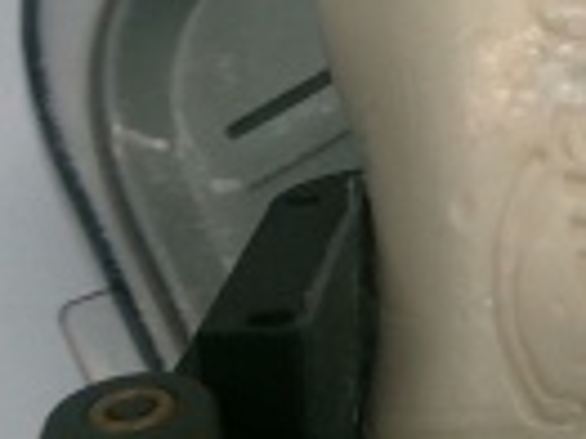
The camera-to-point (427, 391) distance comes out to 7.8 centimetres.
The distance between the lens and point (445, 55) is 7.8 centimetres.
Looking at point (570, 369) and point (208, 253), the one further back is point (208, 253).
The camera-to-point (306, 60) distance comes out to 14.4 centimetres.
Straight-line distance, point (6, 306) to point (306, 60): 6.5 centimetres.
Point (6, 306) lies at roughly 17.0 centimetres from the camera.
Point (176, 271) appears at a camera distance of 14.1 centimetres.
